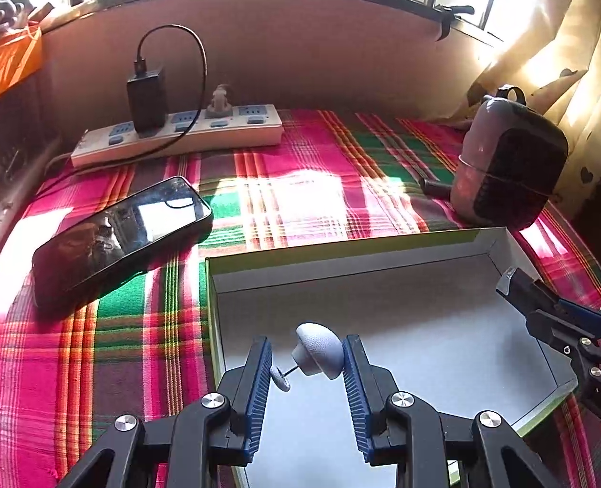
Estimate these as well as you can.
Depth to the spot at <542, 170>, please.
About 0.203 m.
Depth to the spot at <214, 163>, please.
About 0.287 m.
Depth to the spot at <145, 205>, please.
About 0.220 m.
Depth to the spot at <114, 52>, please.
About 0.312 m.
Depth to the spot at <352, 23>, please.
About 0.366 m.
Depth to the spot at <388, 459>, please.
About 0.058 m.
